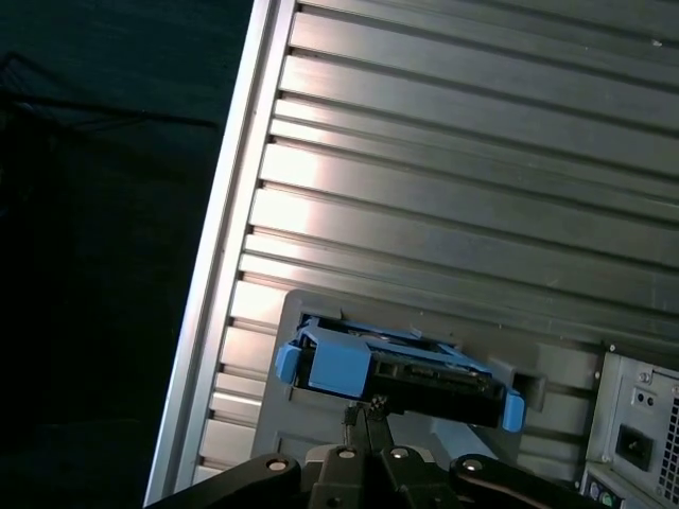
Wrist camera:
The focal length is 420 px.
(1) Can you tell me which is farther away, the spot at pixel (127, 256) or the spot at pixel (258, 308)?
Solution: The spot at pixel (127, 256).
(2) Is the camera more than 60 centimetres away from the spot at pixel (90, 468)? Yes or no?
Solution: Yes.
(3) From where this photo was taken, how far away is the spot at pixel (506, 153)? A rough figure will do.
Solution: 36 centimetres.
(4) What depth does the camera see the spot at pixel (437, 100) at? A rough figure will do.
Solution: 36 centimetres.
(5) how far is it the spot at pixel (258, 308) to the spot at pixel (127, 256)
A rough figure will do.
Solution: 93 centimetres.
(6) Distance of the spot at pixel (605, 209) from the lens? A rough figure will do.
Solution: 36 centimetres.
(7) please estimate depth for the spot at pixel (503, 206)
A rough figure will do.
Solution: 36 centimetres.
